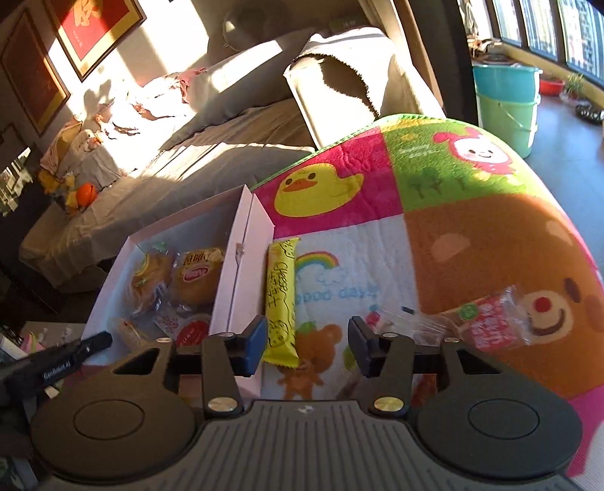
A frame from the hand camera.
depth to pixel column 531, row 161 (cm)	95.3
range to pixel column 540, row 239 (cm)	18.2
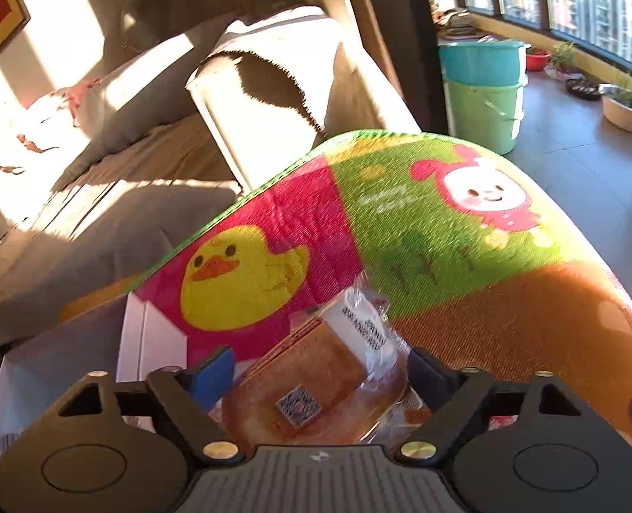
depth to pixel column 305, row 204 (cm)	31.1
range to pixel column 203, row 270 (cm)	29.5
